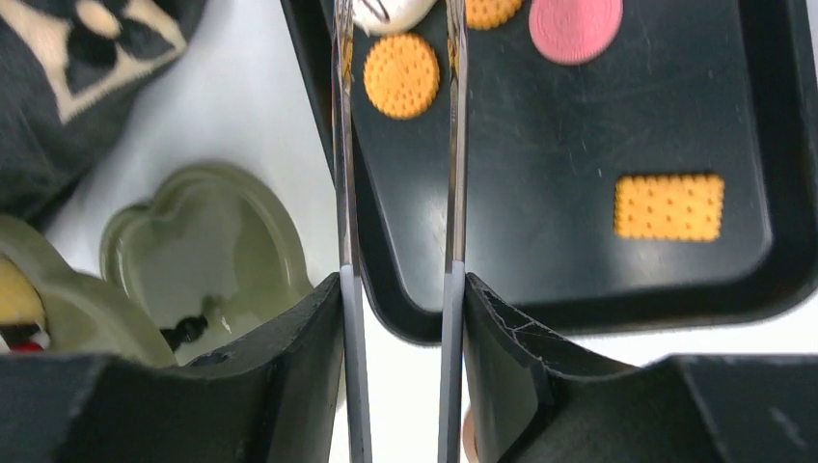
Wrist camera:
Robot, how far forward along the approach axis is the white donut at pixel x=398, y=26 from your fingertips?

157 millimeters.

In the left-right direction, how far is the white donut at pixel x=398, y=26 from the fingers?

Left by 3 millimeters.

